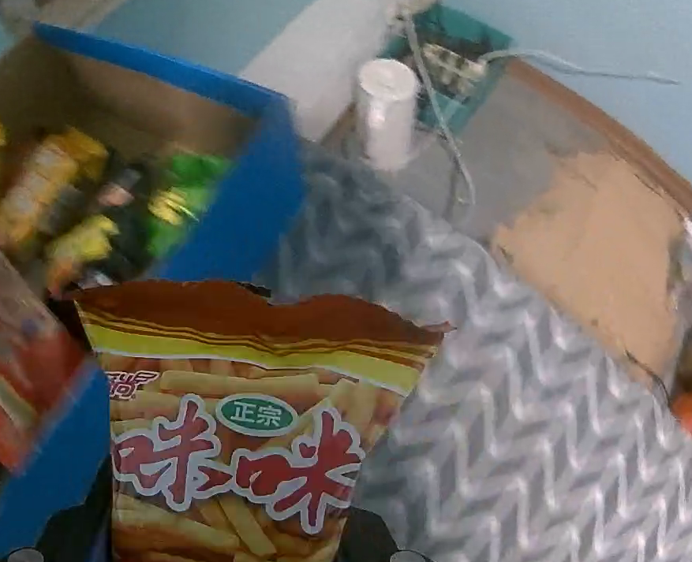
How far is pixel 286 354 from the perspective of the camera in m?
0.081

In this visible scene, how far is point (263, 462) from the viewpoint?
3.04 inches

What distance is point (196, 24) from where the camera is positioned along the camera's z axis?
1.861 feet

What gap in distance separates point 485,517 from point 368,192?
0.728ft

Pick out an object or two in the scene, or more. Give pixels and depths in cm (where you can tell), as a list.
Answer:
- open blue cardboard box (47, 511)
- grey chevron-patterned cloth (552, 432): 28.0 cm
- white paper cup (383, 113): 93.0 cm

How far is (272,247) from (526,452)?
0.206 meters

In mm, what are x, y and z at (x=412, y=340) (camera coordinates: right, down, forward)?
(12, 10, 87)

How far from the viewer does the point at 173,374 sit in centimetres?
7.7

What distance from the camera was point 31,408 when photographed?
18.0 centimetres

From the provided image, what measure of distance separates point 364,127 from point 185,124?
75.3 centimetres

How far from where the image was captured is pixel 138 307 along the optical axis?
3.11 inches

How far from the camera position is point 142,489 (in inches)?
2.92

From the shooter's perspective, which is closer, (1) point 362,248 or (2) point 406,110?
(1) point 362,248

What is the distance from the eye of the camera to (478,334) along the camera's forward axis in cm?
30.1

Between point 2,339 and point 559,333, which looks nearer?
point 2,339

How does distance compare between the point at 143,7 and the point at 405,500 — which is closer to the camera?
the point at 405,500

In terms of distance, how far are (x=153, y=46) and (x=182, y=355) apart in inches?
22.48

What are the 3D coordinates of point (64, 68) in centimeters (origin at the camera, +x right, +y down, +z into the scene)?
(-20.4, -17.6, 31.0)
